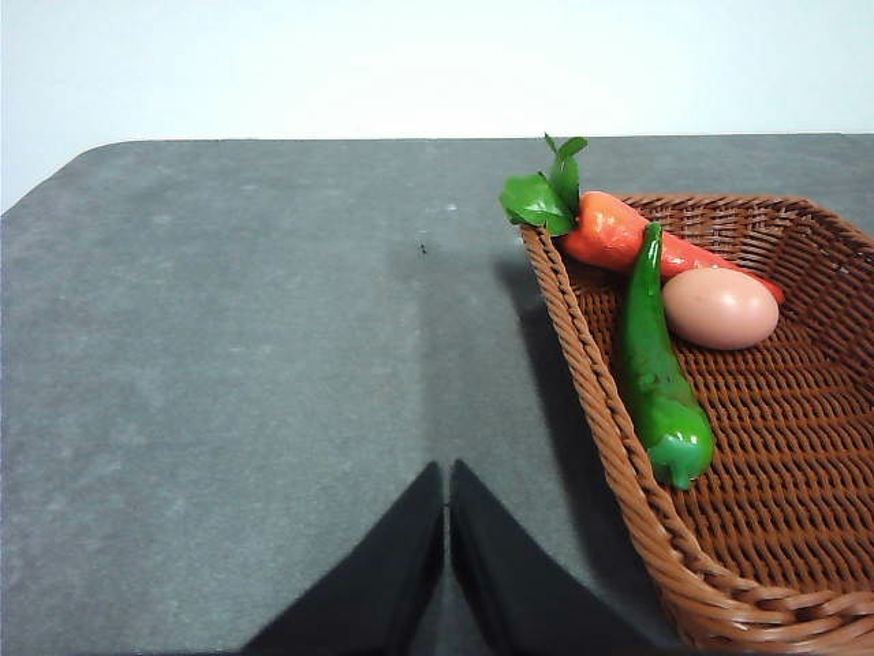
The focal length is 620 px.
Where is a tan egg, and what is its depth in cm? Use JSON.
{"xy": [717, 308], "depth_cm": 32.7}
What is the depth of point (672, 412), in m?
0.254
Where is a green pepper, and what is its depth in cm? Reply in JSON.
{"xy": [672, 424], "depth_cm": 24.8}
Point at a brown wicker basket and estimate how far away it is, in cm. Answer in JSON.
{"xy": [757, 556], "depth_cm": 23.8}
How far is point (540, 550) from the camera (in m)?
0.088
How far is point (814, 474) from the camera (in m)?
0.272
